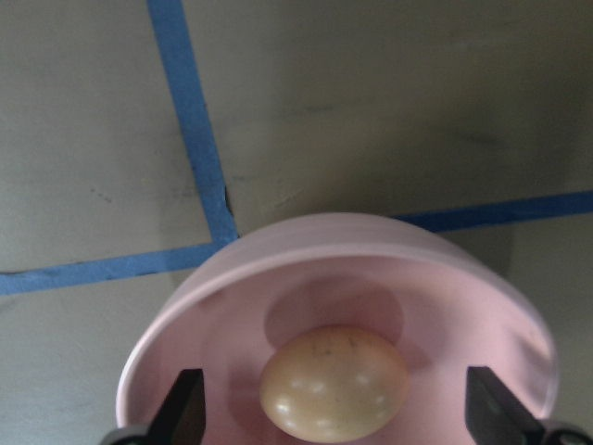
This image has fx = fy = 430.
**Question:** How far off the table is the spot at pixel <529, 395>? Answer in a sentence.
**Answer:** Measured up from the table, the spot at pixel <529, 395> is at 5.1 cm.

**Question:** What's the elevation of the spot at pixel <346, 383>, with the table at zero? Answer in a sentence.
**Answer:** Relative to the table, the height of the spot at pixel <346, 383> is 3.6 cm.

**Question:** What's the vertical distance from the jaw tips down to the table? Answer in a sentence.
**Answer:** The fingertips are 3.0 cm off the table.

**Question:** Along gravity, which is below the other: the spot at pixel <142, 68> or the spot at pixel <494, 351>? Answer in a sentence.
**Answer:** The one that's lower is the spot at pixel <142, 68>.

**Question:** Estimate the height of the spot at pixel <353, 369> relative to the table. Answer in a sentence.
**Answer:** Relative to the table, the height of the spot at pixel <353, 369> is 3.3 cm.

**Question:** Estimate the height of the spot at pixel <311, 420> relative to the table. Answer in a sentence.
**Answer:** The spot at pixel <311, 420> is 4.0 cm above the table.

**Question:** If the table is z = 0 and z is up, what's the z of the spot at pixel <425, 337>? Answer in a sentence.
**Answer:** Measured up from the table, the spot at pixel <425, 337> is at 1.7 cm.

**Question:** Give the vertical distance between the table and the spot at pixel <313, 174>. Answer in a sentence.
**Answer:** Relative to the table, the height of the spot at pixel <313, 174> is 0.0 cm.

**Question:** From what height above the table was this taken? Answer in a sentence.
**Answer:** The camera is 14.0 cm above the table.

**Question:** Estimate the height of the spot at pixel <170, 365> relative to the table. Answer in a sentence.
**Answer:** Measured up from the table, the spot at pixel <170, 365> is at 3.4 cm.

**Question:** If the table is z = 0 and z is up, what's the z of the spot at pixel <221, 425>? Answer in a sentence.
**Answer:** Relative to the table, the height of the spot at pixel <221, 425> is 3.1 cm.

